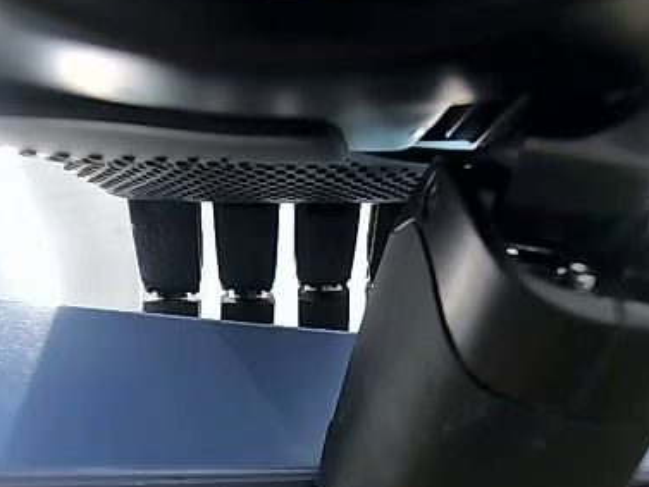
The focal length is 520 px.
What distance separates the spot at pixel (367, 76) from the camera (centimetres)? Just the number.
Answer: 5.7
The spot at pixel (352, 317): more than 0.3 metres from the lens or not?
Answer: no
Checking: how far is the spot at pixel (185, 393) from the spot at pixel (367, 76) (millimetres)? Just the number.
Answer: 74
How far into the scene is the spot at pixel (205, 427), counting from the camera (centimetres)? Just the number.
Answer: 9.9
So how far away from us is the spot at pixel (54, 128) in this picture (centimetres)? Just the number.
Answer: 6.4
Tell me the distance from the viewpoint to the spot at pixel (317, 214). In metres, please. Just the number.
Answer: 0.128
